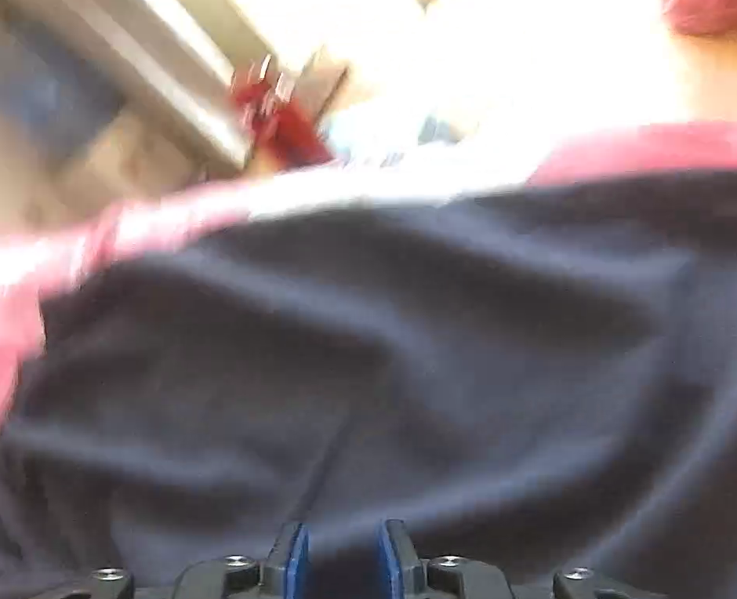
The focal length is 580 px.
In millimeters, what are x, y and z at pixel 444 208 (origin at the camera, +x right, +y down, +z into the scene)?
(35, -43, 270)

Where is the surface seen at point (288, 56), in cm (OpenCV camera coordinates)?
(-24.4, -79.0, 175.7)

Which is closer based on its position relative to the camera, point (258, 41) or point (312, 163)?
point (312, 163)

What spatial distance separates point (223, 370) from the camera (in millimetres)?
280

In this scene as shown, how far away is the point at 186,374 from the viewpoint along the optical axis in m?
0.29

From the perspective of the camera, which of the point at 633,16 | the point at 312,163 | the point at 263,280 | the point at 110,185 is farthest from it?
the point at 110,185

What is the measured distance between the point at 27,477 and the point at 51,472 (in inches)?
1.09

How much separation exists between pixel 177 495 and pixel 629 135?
10.77 inches

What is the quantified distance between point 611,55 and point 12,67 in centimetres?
141.4

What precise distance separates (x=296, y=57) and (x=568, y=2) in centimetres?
86.1

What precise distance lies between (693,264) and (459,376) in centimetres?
10.0

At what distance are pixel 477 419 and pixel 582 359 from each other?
0.04m

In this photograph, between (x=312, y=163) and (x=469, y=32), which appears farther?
(x=469, y=32)

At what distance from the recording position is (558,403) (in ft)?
0.63

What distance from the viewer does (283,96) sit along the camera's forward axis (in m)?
0.66

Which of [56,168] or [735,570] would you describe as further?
[56,168]

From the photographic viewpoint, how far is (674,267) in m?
0.20

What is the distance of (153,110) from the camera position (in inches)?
57.36

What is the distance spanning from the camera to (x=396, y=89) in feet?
4.83

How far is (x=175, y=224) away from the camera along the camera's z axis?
450mm

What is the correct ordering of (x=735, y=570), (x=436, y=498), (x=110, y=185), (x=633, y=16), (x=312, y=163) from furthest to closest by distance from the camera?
(x=110, y=185) → (x=633, y=16) → (x=312, y=163) → (x=436, y=498) → (x=735, y=570)

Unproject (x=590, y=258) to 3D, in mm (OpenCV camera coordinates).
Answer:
(86, -18, 217)

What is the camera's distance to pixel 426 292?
0.25 metres
